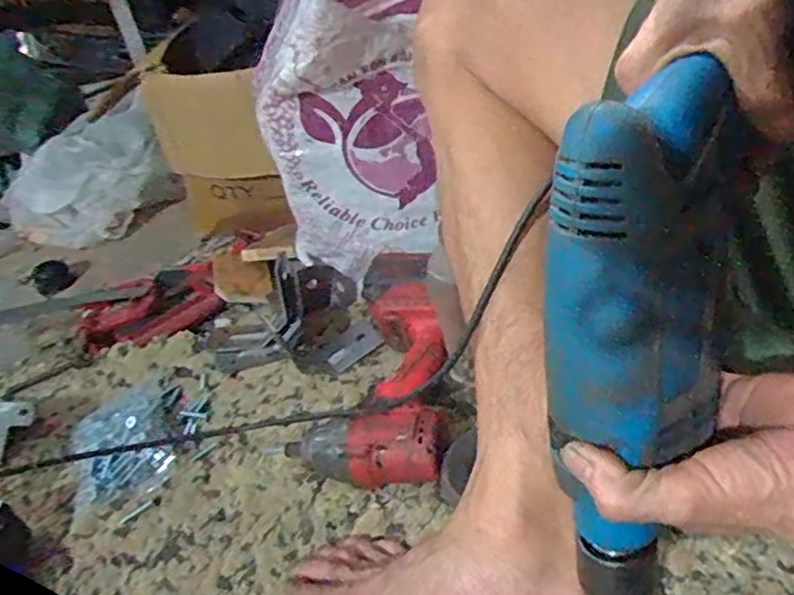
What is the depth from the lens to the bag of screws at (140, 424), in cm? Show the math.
Edge pixels: (71, 448), (211, 400)
Actual size across the line of sight: about 14.6 cm
Size in the image = sqrt((211 - 71)^2 + (448 - 400)^2) = 148 px
Focal length: about 650 px
Distance from the camera = focal length * actual size / size in the image = 650 * 14.6 / 148 = 64.1 cm
